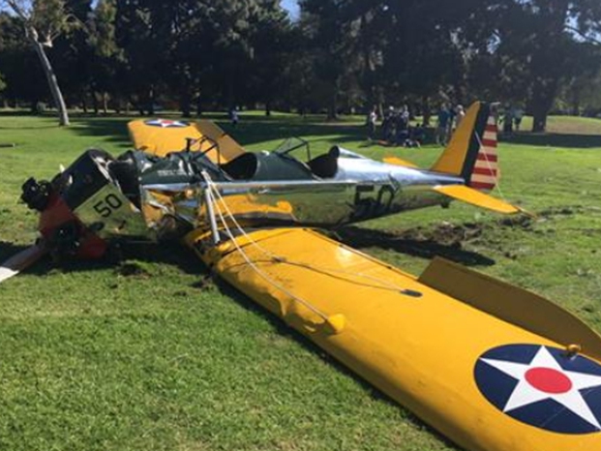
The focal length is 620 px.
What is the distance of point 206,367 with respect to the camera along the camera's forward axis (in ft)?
16.9

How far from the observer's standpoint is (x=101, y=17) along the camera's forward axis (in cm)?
4591

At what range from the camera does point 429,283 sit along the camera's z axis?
18.8 ft

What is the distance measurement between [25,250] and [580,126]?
183 feet

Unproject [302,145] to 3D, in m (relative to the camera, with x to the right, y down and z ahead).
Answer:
(0.03, -1.18, 9.18)

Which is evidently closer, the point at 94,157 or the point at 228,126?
the point at 94,157

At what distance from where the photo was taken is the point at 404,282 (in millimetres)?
5867

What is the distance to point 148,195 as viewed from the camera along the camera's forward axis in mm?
7669

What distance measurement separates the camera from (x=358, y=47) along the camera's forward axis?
50.6 m

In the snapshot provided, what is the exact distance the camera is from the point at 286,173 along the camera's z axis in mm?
8609

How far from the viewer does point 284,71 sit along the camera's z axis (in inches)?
2452

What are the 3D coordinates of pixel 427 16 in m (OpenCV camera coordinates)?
(8.72, -14.35, 42.85)

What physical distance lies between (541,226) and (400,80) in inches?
1331

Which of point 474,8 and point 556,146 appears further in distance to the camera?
point 474,8

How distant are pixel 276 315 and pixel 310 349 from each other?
2.07 feet

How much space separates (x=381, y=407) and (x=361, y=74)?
4758 cm

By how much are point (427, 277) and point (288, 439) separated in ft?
7.36

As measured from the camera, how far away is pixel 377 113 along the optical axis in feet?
177

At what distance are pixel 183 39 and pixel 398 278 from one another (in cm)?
5907

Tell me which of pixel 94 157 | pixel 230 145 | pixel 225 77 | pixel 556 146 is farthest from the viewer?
pixel 225 77

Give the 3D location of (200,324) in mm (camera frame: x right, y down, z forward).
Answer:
(-963, 958, 6004)

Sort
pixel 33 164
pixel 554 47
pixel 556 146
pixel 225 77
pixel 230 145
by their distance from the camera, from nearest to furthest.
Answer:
pixel 230 145
pixel 33 164
pixel 556 146
pixel 554 47
pixel 225 77

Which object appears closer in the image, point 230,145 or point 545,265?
point 545,265
